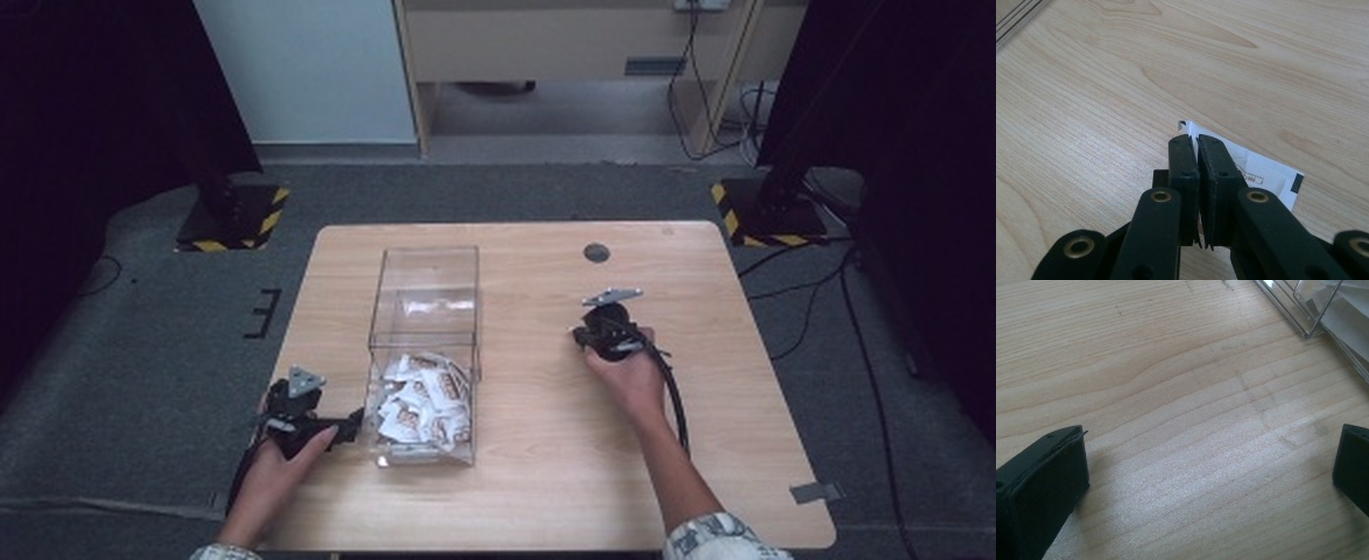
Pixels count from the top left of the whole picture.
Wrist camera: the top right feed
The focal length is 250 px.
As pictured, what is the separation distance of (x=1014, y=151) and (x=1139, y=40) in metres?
0.104

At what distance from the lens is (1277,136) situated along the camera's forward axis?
0.138m

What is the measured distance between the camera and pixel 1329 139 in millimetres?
137

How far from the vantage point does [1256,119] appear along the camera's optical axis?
0.142 metres

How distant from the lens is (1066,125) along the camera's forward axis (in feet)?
0.466

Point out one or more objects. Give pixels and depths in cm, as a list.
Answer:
- white packet [1265,172]: 10.9 cm

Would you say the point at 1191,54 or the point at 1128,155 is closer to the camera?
the point at 1128,155

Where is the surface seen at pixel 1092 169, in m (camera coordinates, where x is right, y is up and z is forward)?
(-0.047, -0.016, 0.131)

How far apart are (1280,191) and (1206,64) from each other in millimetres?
89

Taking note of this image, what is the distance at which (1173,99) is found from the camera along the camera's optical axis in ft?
0.488

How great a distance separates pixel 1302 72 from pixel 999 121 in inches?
7.23

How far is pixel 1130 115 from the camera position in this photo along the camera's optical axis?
14.4 centimetres

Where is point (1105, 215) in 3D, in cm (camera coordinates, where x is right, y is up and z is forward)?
(-3.7, -3.6, 12.0)

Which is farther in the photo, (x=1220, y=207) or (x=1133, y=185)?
(x=1133, y=185)

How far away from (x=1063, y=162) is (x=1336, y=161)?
0.464 feet

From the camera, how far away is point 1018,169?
13.1 cm

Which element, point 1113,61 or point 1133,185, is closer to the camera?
point 1133,185

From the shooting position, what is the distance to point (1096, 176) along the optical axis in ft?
0.423
